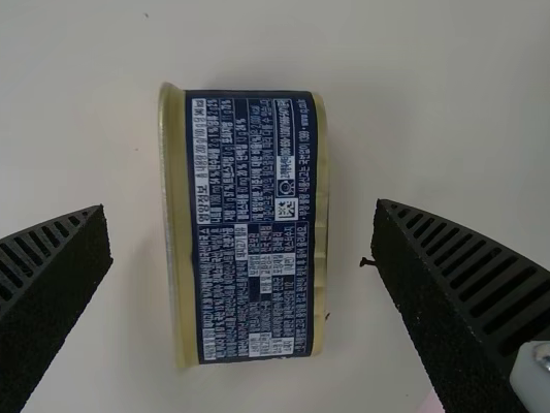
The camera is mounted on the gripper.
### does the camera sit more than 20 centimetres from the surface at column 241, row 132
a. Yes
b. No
b. No

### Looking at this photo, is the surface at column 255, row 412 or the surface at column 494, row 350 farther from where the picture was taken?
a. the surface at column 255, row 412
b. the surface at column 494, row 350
a. the surface at column 255, row 412

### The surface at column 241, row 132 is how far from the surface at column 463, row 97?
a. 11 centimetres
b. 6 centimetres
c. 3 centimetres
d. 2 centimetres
a. 11 centimetres

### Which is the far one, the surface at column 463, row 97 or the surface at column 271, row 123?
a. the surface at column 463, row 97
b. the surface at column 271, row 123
a. the surface at column 463, row 97

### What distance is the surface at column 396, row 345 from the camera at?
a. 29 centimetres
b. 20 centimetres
b. 20 centimetres

